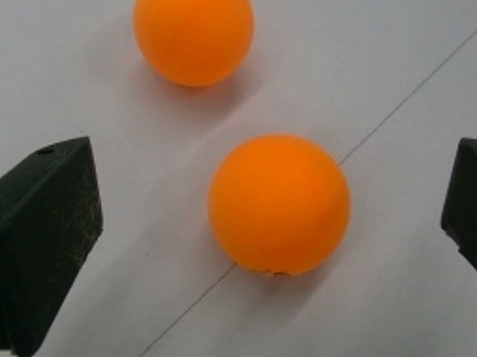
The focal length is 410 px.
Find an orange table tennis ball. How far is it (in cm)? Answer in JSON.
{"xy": [192, 15], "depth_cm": 12.2}
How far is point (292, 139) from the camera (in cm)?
10.9
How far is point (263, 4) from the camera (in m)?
0.170
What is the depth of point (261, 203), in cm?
10.0
